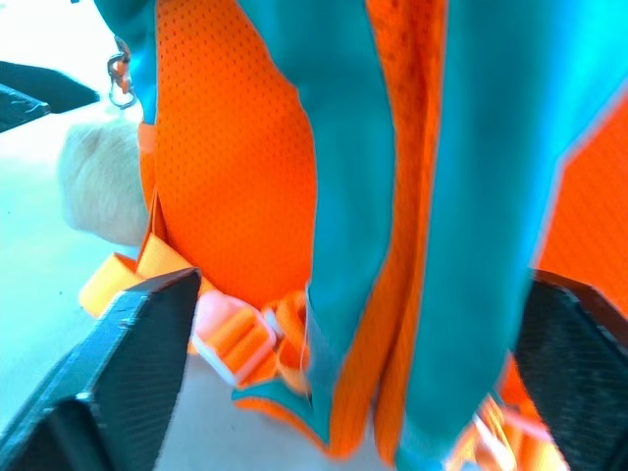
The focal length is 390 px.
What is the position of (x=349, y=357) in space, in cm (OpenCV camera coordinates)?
(1.0, 3.0, 9.6)

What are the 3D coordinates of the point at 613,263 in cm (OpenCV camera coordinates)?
(7.7, 0.7, 9.6)

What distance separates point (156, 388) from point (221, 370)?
5.6cm

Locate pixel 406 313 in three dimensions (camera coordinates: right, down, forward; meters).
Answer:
(0.021, 0.017, 0.083)

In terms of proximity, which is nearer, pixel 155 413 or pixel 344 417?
pixel 155 413

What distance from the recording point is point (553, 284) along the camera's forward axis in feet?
0.25

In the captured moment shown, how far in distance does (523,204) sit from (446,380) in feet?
0.14

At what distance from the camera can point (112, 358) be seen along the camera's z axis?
0.06 meters

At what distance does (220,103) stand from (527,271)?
9.0 cm

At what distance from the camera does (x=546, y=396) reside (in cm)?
7.9

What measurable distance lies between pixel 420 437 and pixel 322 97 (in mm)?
82

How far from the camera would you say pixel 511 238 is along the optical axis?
0.227 ft

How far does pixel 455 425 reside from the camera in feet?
0.29

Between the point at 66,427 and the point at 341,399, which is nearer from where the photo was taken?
the point at 66,427

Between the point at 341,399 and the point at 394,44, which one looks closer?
the point at 394,44

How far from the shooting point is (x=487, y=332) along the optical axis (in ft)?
0.25

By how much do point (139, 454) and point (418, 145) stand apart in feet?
0.25

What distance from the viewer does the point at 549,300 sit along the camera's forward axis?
7.6cm

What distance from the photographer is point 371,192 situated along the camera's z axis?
0.263 feet

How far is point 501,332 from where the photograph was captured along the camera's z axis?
0.254ft

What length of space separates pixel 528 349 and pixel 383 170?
5.0 cm
